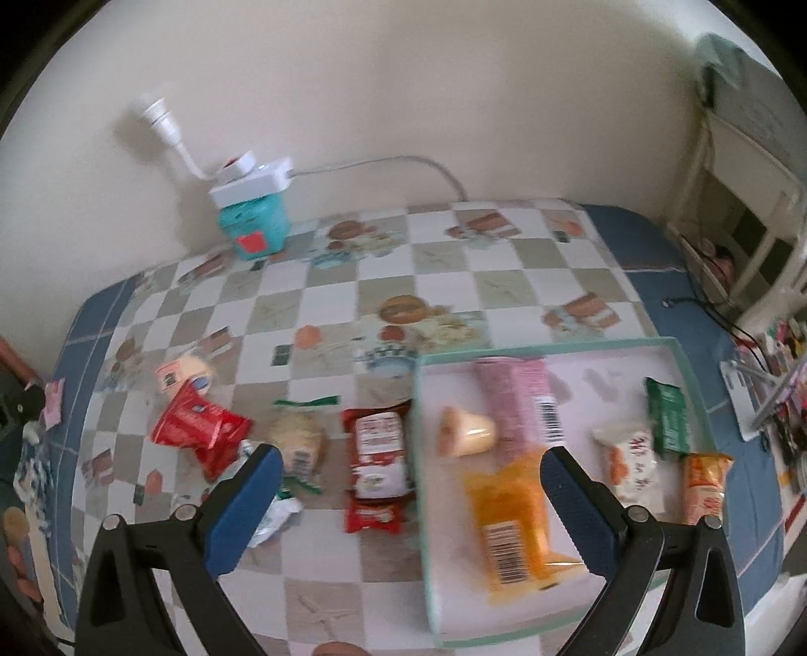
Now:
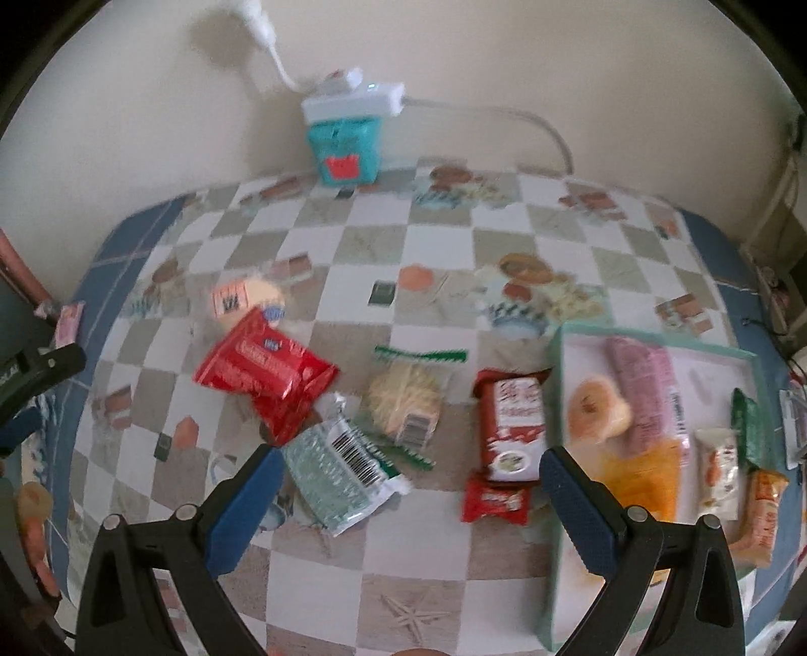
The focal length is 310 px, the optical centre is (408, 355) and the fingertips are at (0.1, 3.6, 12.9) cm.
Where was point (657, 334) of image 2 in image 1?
[536, 346]
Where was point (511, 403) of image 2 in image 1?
[371, 434]
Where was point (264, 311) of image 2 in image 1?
[192, 382]
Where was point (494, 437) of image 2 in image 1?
[357, 463]
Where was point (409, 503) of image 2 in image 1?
[308, 520]
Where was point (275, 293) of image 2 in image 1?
[202, 367]
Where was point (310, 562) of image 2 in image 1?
[244, 570]
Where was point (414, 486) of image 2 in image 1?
[305, 506]
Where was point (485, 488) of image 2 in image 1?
[359, 505]
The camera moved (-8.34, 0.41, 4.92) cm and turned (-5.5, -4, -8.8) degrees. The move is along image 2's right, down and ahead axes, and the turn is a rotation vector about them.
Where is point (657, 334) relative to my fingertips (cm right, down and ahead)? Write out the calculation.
Match in image 1: (536, 346)
Lens distortion: too large to triangulate
Depth: about 19.8 cm
Right of the camera: about 20.8 cm
Down from the camera: about -1.7 cm
Offset = (right, down, depth) - fingertips = (20.8, -1.7, 19.8) - (0.1, 3.6, 12.9) = (20.7, -5.3, 6.9) cm
Would the fingertips close on that exact spot? no
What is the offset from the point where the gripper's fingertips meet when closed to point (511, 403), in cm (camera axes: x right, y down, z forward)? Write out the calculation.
Match in image 1: (371, 434)
Lens distortion: small
Corrected for the turn = (371, 434) rotated by (5.5, 4, 8.8) degrees = (384, 398)
Parallax in x = 384 - 511 = -127 px
Pixels from centre = 384 - 408 = -24 px
Depth = (focal length * move right - pixels from centre * move ahead) / parallax = (310 * (-8.34) - (-24) * 4.92) / (-127) = (-2585.4 - (-118.08)) / (-127) = -2467.32 / (-127) = 19.4 cm
Right of the camera: about 6.7 cm
Down from the camera: about 3.1 cm
Offset = (right, down, depth) - fingertips = (6.7, 3.1, 19.4) - (0.1, 3.6, 12.9) = (6.6, -0.5, 6.5) cm
Would the fingertips close on that exact spot? no
